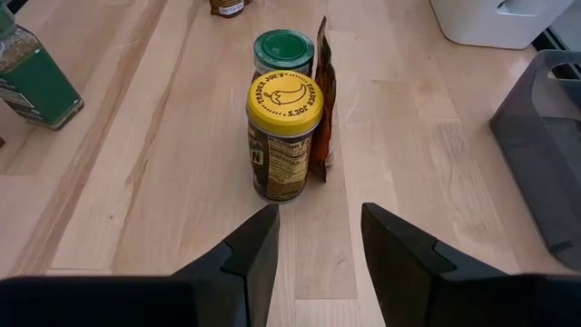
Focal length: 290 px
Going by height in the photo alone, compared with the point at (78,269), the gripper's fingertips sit higher.
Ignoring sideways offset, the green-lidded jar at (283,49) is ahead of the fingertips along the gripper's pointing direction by 13 centimeters.
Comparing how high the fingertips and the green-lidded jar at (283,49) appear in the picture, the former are lower.
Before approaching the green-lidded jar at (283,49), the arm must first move 2 centimeters left and 6 centimeters up.
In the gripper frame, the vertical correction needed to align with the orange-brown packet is 1 centimeter up.
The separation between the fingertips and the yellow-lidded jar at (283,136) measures 8 centimeters.
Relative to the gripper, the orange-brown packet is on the right.
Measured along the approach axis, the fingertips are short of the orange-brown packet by 11 centimeters.
